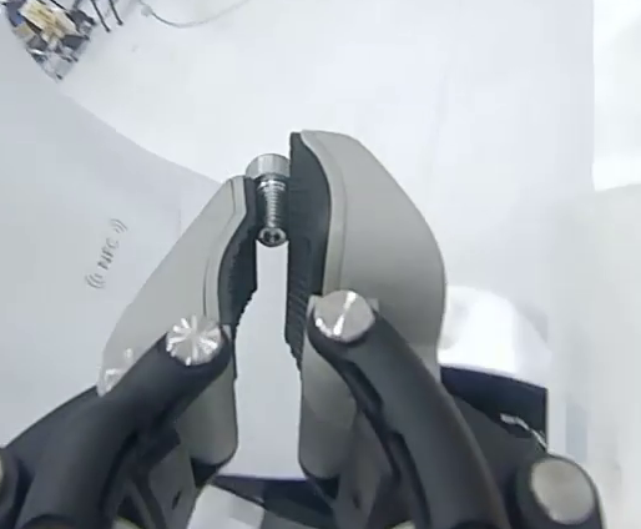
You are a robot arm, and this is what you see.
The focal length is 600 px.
[request] Camera distance of the small metal screw at column 265, row 206? [mm]
[reply] Looks like 125 mm.
[request] i need the depth for the spot at column 212, row 139
[mm]
[reply] 2480 mm or so.
[request] The spot at column 71, row 106 is less than 160 mm from camera, true? (yes/no)
[reply] no
[request] In terms of distance to the camera, which is greater: the spot at column 538, row 189 or the spot at column 362, row 181?
[reply] That's the spot at column 538, row 189.
[request] How far off is the spot at column 53, row 31 from whoever took this picture? [mm]
[reply] I'd say 3684 mm.
[request] Guess how far the spot at column 620, row 429 is from the lens. [mm]
[reply] 343 mm.
[request] In this picture, how far from the camera is the spot at column 81, row 316? [mm]
[reply] I'd estimate 311 mm.
